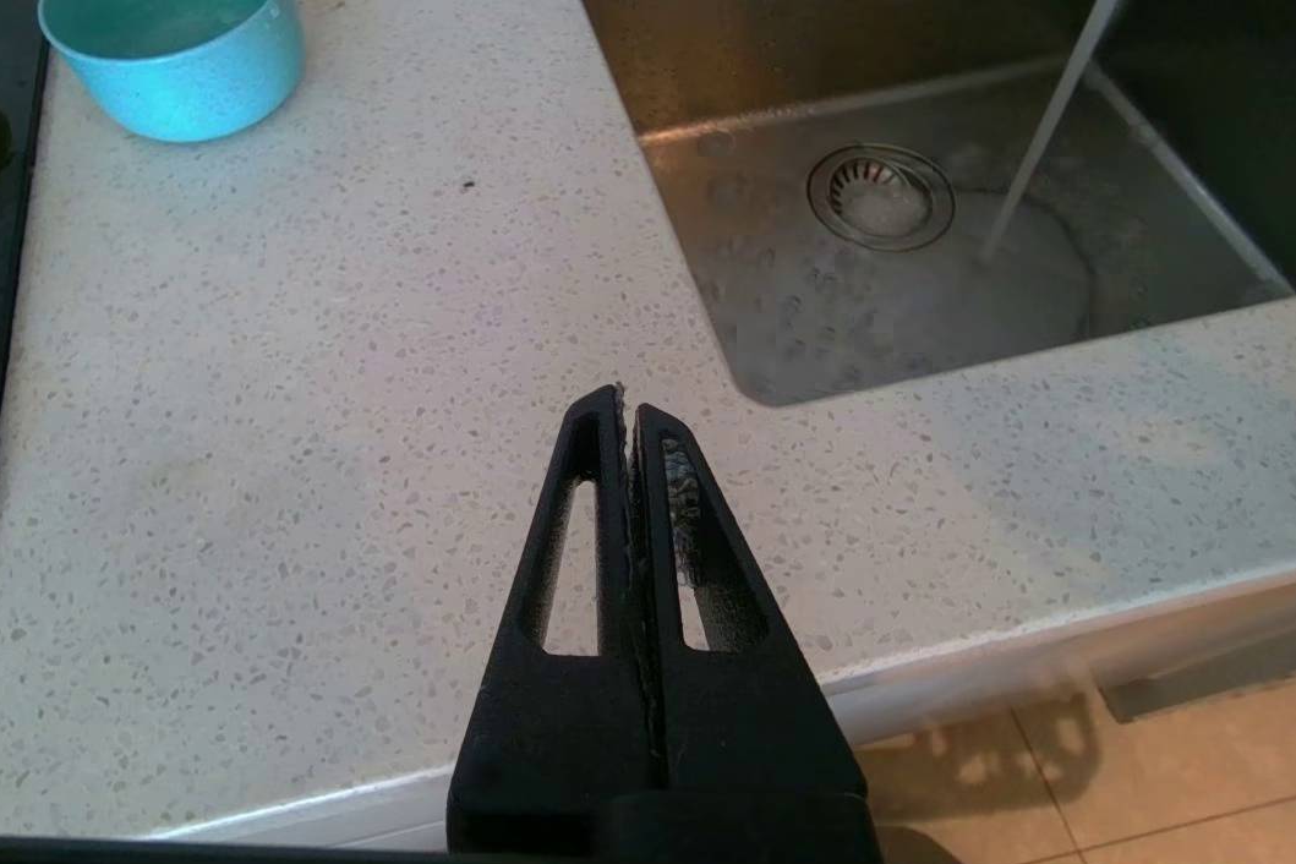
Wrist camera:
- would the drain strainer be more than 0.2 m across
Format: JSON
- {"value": false}
